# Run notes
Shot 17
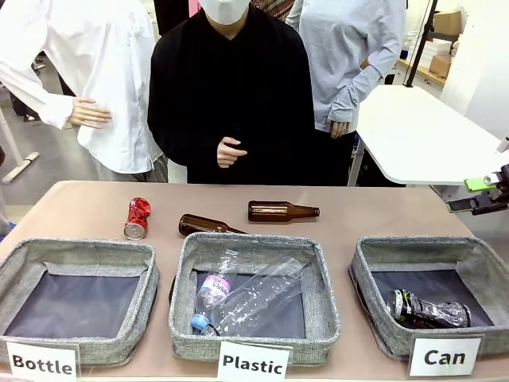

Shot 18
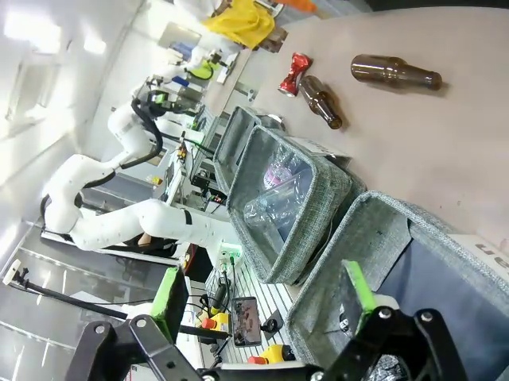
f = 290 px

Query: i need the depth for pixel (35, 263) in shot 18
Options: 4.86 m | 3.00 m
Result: 3.00 m
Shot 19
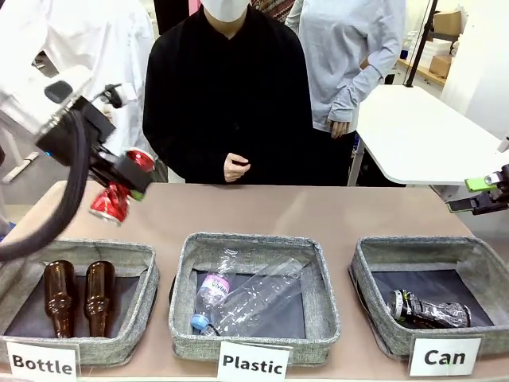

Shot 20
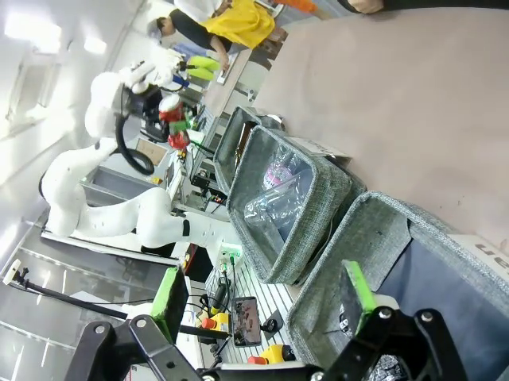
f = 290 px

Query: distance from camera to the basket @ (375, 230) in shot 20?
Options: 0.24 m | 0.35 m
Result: 0.35 m
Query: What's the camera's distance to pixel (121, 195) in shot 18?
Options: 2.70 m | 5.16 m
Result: 5.16 m
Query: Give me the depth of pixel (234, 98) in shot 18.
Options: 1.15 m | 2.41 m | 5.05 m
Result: 2.41 m
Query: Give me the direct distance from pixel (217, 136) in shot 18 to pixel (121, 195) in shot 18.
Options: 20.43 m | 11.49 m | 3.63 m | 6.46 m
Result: 3.63 m
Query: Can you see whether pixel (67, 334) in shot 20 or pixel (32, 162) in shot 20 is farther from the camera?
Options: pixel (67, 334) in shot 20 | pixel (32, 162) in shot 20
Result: pixel (32, 162) in shot 20
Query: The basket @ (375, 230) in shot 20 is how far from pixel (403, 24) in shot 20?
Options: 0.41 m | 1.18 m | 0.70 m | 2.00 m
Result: 0.41 m
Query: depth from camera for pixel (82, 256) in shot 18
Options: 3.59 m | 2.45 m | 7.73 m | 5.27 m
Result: 3.59 m
